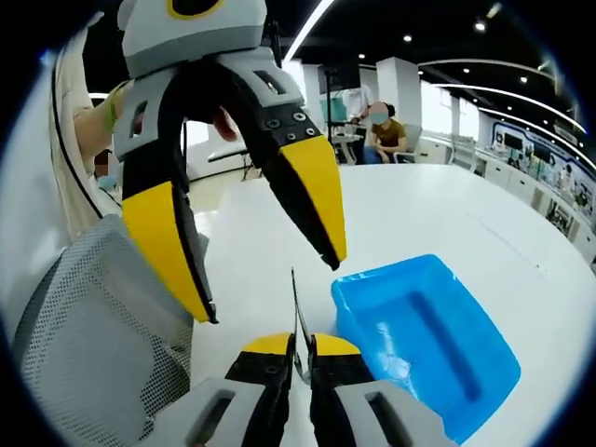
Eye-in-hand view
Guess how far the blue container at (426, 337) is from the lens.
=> about 5.8 inches
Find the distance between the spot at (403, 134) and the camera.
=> about 61.2 inches
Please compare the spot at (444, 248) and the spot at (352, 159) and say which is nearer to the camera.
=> the spot at (444, 248)
